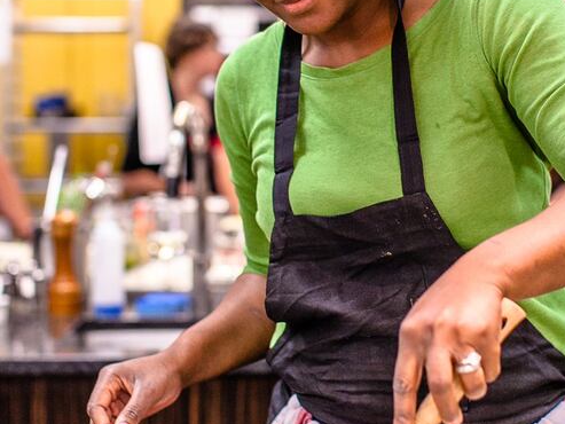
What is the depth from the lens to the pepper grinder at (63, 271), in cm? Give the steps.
Opposite edges: (65, 210), (65, 320)
Actual size across the view: about 27.8 cm
Size in pixels = 320 - 210 = 110 px
Focal length: about 1300 px
Distance from the camera = focal length * actual size / size in pixels = 1300 * 27.8 / 110 = 328.5 cm
